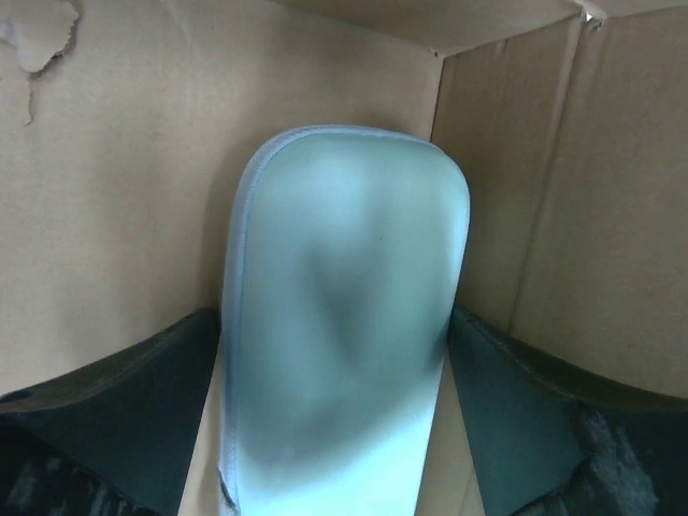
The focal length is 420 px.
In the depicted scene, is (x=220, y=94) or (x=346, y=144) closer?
(x=346, y=144)

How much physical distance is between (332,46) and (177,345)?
0.107 metres

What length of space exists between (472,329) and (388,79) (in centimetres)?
9.4

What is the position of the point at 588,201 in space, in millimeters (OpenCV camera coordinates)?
(61, -15, 106)

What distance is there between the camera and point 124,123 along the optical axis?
0.125 metres

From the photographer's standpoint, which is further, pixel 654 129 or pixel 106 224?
pixel 106 224

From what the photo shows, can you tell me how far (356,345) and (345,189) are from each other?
0.043 metres

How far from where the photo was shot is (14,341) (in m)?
0.132

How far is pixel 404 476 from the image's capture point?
13.8cm

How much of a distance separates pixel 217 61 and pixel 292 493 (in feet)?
0.436

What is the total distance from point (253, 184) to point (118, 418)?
0.187 ft

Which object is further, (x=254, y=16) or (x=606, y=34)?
(x=254, y=16)

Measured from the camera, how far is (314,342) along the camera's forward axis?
0.370 ft

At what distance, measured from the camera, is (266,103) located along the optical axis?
0.455 feet

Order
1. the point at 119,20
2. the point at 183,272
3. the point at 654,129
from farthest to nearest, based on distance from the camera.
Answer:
the point at 183,272, the point at 119,20, the point at 654,129

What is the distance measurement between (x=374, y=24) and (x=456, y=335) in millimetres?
105

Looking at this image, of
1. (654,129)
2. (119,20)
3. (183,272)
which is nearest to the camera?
(654,129)

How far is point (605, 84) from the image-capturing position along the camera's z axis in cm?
10.2

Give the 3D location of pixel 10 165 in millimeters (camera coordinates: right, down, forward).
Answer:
(-95, -27, 117)

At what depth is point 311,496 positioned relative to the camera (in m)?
0.126

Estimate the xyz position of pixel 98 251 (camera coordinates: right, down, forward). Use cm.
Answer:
(-7.9, -0.3, 13.3)

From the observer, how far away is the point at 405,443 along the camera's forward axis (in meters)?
0.135

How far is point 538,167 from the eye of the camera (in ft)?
0.389
